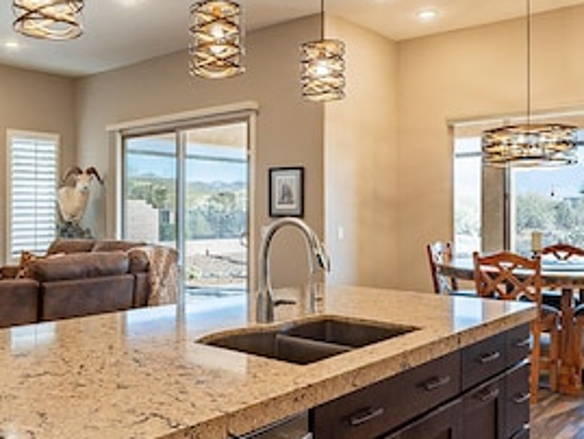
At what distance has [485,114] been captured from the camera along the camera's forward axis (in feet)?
21.7

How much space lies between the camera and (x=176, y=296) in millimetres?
6363

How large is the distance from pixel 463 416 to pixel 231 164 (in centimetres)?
492

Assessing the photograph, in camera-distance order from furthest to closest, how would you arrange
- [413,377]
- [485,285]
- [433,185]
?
1. [433,185]
2. [485,285]
3. [413,377]

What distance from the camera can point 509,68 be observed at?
257 inches

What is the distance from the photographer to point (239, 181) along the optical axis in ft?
22.4

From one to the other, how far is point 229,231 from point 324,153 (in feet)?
5.34

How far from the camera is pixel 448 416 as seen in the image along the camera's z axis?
7.23ft

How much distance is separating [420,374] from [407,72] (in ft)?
18.2

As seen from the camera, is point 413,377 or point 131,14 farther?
point 131,14

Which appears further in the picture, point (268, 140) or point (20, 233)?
point (20, 233)

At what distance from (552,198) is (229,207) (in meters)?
3.19

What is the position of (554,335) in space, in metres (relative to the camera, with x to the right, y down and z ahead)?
(1.87, 0.84, 5.01)

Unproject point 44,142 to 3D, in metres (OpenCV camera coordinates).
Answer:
(-3.31, -1.03, 8.16)

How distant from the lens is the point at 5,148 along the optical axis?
7.68 metres

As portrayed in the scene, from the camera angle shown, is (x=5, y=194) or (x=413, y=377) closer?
(x=413, y=377)

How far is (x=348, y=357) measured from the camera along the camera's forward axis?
1822 millimetres

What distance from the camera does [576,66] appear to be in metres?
6.17

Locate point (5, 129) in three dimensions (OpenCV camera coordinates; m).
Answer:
(-3.63, -1.14, 7.68)

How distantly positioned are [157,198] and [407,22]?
136 inches

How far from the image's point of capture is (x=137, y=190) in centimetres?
791

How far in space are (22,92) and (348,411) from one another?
748 cm

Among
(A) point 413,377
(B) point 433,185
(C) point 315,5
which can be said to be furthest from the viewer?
(B) point 433,185
